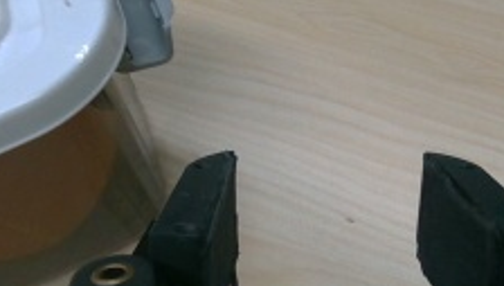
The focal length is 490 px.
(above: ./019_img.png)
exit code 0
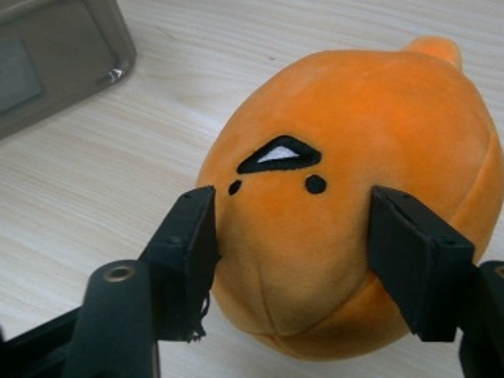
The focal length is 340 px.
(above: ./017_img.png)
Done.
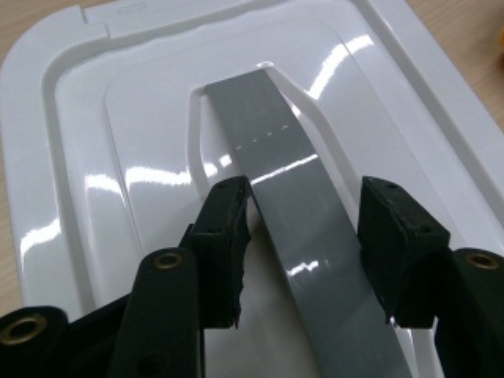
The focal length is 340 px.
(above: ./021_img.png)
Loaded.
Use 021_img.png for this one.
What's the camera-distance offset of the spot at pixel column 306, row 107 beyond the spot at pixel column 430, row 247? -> 120 mm.
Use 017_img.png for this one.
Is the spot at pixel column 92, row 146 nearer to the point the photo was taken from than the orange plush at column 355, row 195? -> No.
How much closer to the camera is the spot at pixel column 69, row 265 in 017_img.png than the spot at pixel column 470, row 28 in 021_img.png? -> 99 mm.
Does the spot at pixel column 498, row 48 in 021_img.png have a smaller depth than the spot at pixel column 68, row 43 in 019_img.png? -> No.
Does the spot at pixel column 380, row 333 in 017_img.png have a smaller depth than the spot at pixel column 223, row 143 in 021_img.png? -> Yes.
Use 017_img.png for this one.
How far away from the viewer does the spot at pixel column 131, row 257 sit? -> 211 mm.
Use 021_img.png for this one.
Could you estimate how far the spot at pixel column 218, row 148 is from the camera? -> 183 mm.
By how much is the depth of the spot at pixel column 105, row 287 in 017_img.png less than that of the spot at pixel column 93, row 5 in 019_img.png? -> 108 mm.
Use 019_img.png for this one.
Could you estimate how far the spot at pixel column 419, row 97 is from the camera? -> 292 mm.
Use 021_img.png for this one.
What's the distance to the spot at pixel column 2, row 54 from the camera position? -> 304 mm.
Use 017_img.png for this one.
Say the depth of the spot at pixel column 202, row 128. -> 242 mm.
